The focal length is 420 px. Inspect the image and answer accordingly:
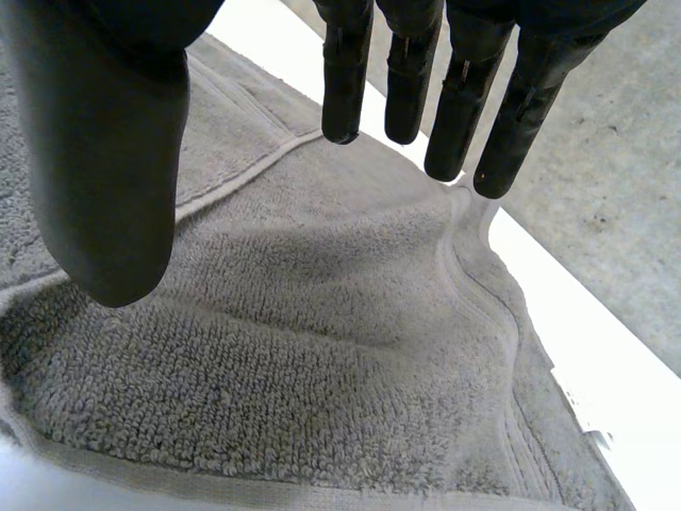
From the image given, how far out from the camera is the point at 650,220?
0.52m

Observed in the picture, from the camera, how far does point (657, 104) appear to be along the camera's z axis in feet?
1.65

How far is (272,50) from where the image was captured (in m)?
0.52

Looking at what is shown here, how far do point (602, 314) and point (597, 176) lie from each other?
18.2cm

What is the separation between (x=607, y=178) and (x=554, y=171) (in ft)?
0.21

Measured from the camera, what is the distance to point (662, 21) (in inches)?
19.37

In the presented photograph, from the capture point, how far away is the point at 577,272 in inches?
22.50

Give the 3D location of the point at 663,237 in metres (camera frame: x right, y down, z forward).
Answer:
(0.402, -0.017, 0.510)

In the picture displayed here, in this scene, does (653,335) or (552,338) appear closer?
(552,338)

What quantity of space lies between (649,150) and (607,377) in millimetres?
312

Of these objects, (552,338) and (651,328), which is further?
(651,328)

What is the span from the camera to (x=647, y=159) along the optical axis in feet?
1.68

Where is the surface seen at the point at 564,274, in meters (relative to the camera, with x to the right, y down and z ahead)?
(0.298, 0.029, 0.546)

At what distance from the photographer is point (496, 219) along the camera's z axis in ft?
1.76

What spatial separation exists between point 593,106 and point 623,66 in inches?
2.11

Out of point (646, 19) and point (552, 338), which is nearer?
point (552, 338)

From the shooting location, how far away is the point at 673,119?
0.49m

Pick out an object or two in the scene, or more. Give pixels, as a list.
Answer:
- terry cloth [320,352]
